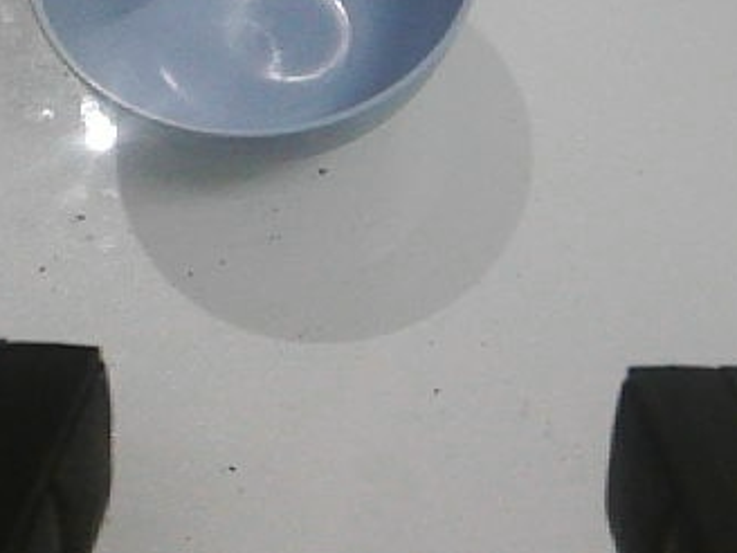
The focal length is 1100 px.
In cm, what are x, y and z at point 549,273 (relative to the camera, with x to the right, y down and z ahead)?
(5.6, -0.1, 34.3)

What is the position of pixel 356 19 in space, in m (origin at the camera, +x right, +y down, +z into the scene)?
(-0.004, -0.088, 0.372)

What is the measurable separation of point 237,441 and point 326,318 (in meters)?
0.04

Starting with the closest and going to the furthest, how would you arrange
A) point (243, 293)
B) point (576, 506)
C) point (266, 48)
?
point (576, 506) → point (243, 293) → point (266, 48)

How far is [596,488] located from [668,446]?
0.23m

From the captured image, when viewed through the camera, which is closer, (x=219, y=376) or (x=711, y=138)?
(x=219, y=376)

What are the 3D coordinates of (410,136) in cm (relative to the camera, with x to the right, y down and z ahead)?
(1.4, -4.6, 36.2)

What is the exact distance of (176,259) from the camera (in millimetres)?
345

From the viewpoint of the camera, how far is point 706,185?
0.35 metres

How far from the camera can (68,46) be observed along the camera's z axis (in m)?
0.32

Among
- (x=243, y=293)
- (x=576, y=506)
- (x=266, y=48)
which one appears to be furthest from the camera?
(x=266, y=48)

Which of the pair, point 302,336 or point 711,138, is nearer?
point 302,336

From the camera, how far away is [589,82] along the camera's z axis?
0.37 m

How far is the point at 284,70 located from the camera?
0.36m

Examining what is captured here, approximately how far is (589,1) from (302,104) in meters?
0.11

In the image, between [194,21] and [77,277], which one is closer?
[77,277]

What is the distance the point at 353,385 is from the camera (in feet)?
1.09

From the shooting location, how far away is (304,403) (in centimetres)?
32.9

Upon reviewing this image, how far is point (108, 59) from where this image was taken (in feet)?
1.13

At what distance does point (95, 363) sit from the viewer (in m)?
0.11

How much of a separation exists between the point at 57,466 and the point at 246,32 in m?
0.29

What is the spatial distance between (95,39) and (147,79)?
24mm

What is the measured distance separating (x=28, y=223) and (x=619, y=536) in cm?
27.5
